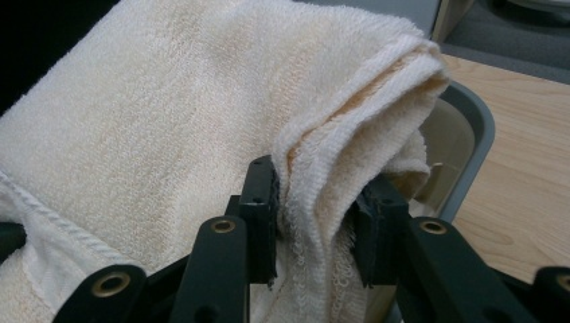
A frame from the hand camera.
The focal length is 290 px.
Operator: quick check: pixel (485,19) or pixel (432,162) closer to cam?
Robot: pixel (432,162)
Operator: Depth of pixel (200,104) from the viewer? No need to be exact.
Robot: ~100 millimeters
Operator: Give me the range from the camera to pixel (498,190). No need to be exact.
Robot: ~211 millimeters
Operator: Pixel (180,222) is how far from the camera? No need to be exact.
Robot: ~91 millimeters
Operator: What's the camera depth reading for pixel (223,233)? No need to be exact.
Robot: ~64 millimeters
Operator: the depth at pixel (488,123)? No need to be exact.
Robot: ~137 millimeters
